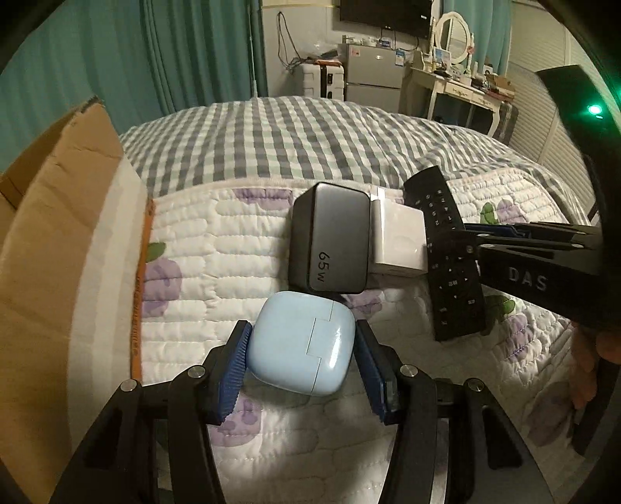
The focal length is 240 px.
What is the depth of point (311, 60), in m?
1.109
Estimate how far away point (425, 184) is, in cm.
18.8
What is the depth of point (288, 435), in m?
0.105
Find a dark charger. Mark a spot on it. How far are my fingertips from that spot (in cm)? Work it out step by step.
Where the fingertips would meet: at (300, 327), depth ≈ 13.1 cm
Dark charger: at (328, 247), depth ≈ 13.4 cm
Forward = object depth - fingertip depth = 13.4 - 13.1 = 0.3 cm
Right of the fingertips ≈ 1.6 cm
Down from the fingertips ≈ -4.5 cm
Total distance = sqrt(forward^2 + right^2 + down^2) = sqrt(0.3^2 + 1.6^2 + (-4.5)^2) = 4.8 cm
